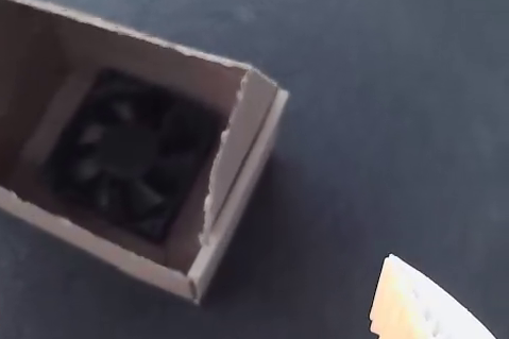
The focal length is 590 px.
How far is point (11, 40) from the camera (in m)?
0.347
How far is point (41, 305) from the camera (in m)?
0.388
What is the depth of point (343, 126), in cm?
42.4
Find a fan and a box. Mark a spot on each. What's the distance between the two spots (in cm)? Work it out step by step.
Fan: at (128, 157), depth ≈ 38.8 cm
Box: at (18, 60), depth ≈ 36.5 cm
Difference across the image ≈ 9.6 cm
Depth difference = 38.8 - 36.5 = 2.3 cm
Straight-line distance = sqrt(difference across the image^2 + depth difference^2) = sqrt(9.6^2 + 2.3^2) = 9.9 cm
